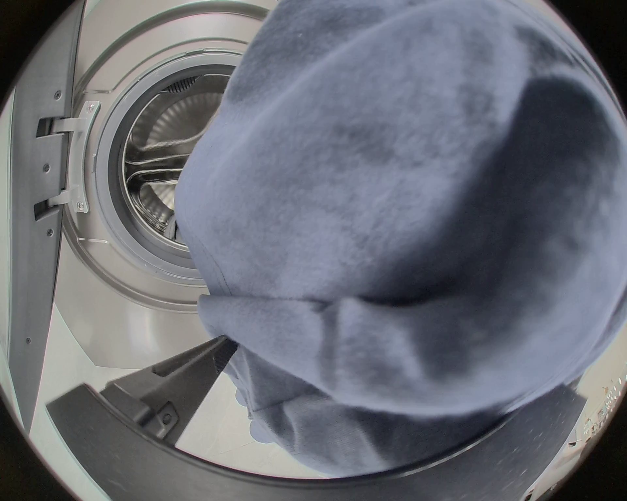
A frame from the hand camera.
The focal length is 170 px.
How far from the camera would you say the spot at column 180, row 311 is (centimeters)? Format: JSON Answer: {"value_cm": 23.6}
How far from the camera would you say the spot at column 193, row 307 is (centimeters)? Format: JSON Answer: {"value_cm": 25.0}
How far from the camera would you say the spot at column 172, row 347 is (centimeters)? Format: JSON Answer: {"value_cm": 26.1}
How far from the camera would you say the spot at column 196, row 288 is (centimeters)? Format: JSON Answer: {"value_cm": 24.0}
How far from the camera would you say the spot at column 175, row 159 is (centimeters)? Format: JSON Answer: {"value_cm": 32.3}
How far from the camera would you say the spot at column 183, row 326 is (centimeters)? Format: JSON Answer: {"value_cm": 25.4}
